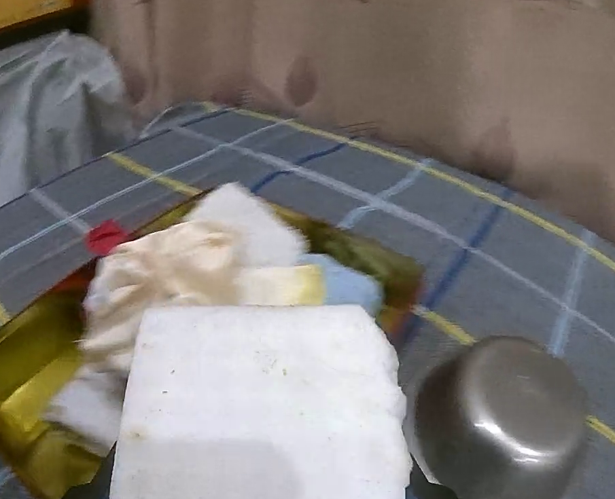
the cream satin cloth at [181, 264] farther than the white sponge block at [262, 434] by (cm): 8.6
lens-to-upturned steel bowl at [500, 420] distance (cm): 18.1
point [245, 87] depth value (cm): 64.5
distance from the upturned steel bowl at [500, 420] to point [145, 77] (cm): 66.0
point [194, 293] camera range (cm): 17.3
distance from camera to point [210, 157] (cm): 48.1
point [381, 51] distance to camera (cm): 47.4
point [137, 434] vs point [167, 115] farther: point [167, 115]
